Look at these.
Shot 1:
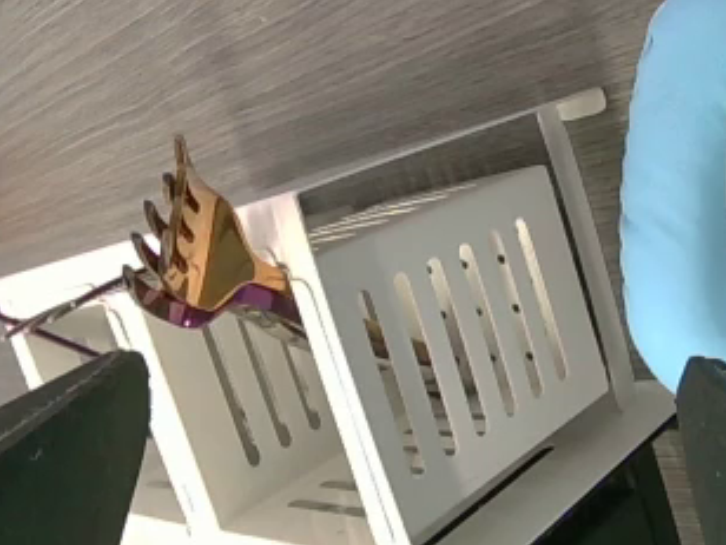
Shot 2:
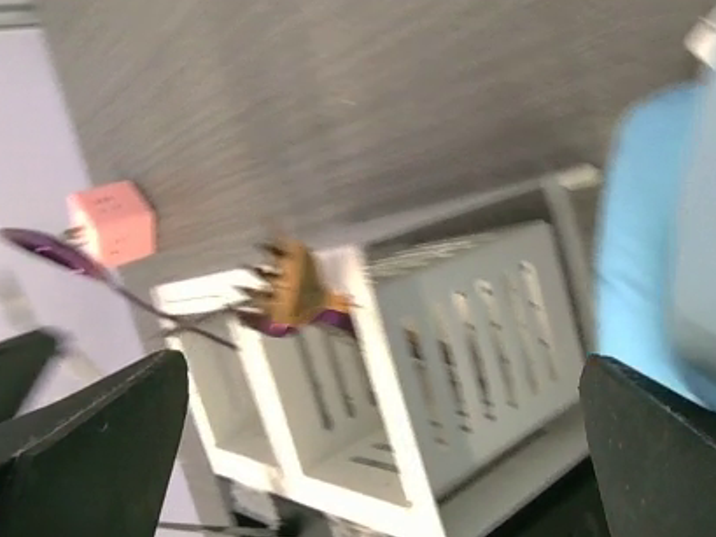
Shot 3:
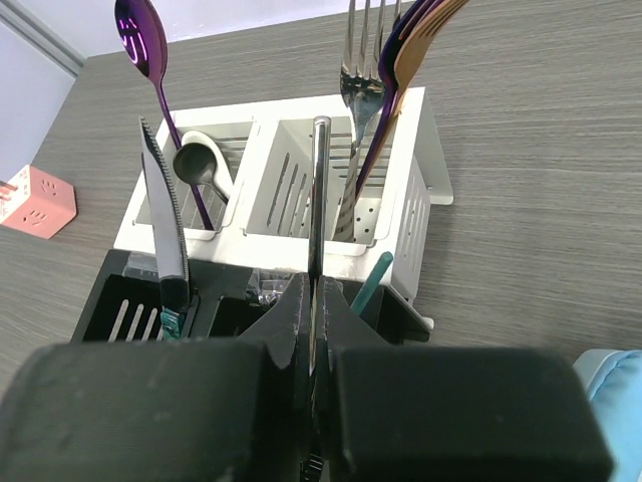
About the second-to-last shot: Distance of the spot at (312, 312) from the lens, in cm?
around 20.6 cm
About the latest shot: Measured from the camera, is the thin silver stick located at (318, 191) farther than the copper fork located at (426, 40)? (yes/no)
no
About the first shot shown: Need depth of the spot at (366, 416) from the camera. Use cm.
around 21.3 cm
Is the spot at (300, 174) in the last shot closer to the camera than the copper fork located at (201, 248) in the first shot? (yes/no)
no
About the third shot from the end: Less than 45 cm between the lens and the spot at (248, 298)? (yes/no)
yes
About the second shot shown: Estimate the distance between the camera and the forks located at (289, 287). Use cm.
around 19.1 cm
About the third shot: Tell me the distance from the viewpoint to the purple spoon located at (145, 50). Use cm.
around 25.5 cm
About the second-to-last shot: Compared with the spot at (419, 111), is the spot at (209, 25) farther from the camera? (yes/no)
yes
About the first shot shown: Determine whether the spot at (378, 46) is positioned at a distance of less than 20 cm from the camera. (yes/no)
no
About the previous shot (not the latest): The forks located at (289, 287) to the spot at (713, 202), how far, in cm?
around 11.5 cm
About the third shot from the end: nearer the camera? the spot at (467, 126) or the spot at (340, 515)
the spot at (340, 515)
